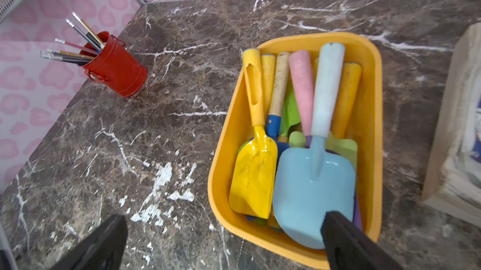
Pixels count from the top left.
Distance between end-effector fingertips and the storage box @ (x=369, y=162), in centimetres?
17.6

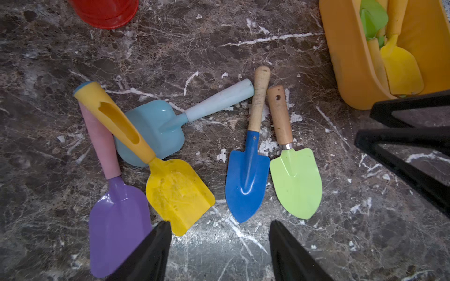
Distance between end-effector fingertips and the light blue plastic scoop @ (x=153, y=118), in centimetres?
17.2

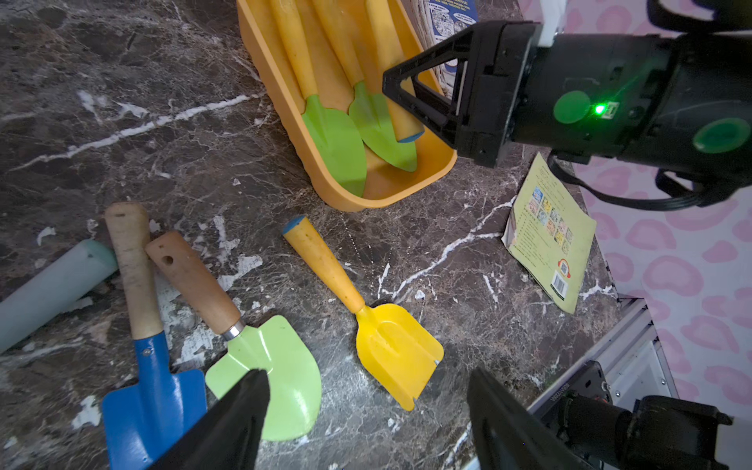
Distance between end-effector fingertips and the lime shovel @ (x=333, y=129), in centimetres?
24.6

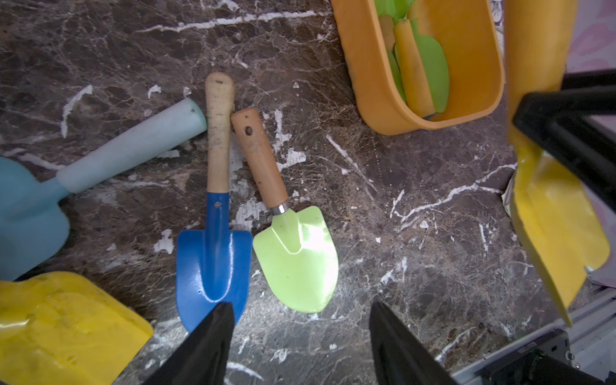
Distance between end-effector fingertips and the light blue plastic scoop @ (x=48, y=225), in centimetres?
18.6

